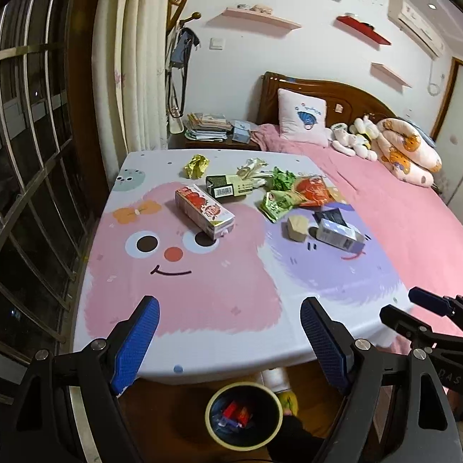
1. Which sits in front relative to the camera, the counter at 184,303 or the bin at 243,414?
counter
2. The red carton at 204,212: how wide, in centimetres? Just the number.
6
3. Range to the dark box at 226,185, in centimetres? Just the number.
48
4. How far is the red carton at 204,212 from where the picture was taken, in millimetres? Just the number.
424
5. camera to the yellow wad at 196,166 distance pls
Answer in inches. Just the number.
22
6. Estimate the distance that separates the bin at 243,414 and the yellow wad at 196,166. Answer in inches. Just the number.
34
